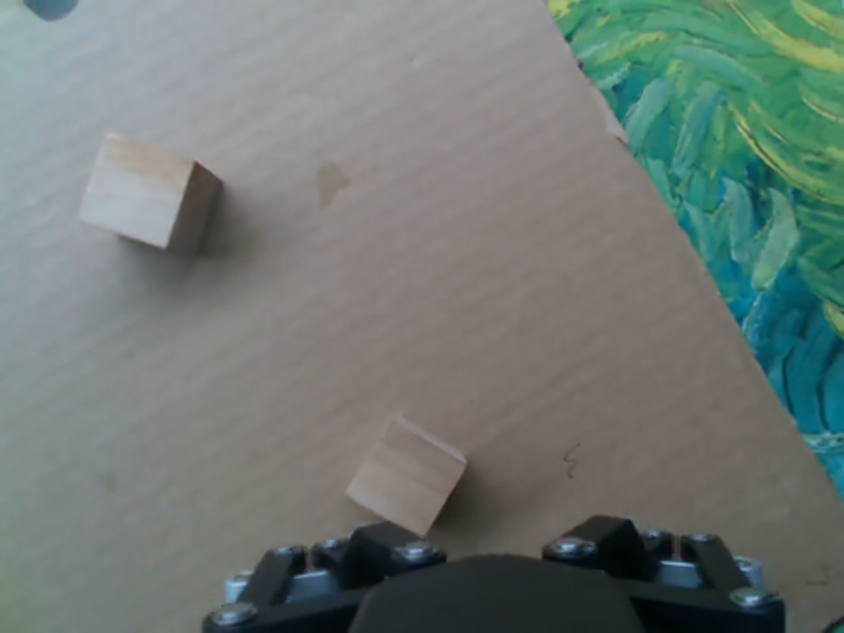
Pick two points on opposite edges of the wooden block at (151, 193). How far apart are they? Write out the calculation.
Actual size ≈ 3.0 cm
Edge pixels: (135, 240), (166, 152)
Apparent size = √((166 - 135)² + (240 - 152)²) = 93 px
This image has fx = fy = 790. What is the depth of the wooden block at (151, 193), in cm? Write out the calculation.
Distance = focal length × actual size / apparent size = 790 × 3.0 / 93 = 25.5 cm
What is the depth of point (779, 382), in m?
0.307
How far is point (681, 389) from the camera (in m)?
0.299
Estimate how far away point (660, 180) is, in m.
0.308
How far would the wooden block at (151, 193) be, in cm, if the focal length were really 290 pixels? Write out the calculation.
Distance = focal length × actual size / apparent size = 290 × 3.0 / 93 = 9.4 cm
